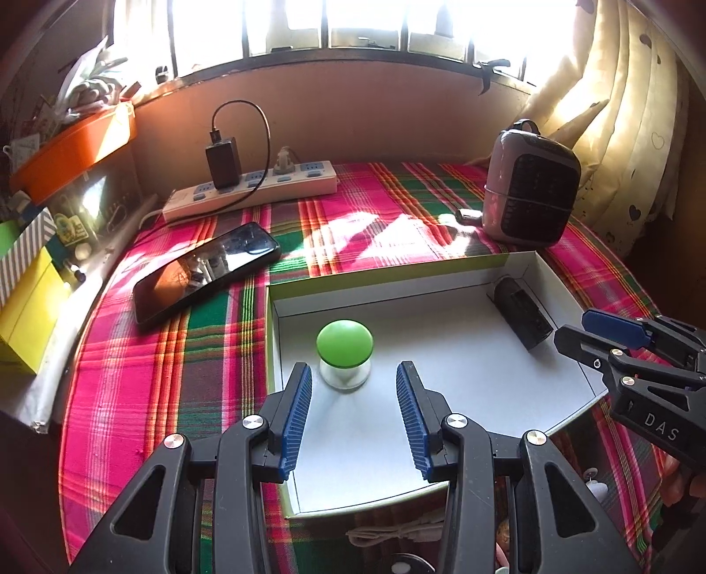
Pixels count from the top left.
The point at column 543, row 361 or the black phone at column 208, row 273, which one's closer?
point at column 543, row 361

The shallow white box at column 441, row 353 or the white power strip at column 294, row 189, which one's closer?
shallow white box

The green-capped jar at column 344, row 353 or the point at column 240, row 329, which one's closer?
green-capped jar at column 344, row 353

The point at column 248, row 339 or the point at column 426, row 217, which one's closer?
point at column 248, row 339

